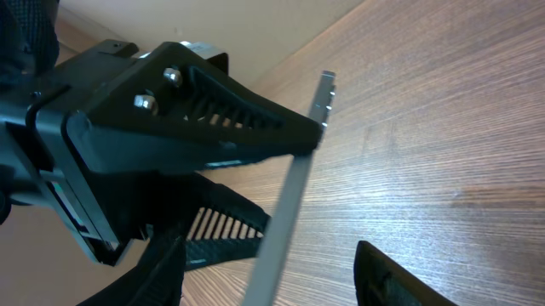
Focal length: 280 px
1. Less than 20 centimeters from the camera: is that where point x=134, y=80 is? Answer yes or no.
Yes
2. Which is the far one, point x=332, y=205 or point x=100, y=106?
point x=332, y=205
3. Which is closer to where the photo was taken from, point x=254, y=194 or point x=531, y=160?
point x=531, y=160
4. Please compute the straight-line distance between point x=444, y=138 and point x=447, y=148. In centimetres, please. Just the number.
1.2
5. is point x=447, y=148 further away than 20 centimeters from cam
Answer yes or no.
Yes
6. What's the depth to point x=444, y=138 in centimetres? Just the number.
25.3
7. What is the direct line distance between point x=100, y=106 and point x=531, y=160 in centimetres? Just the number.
25.9
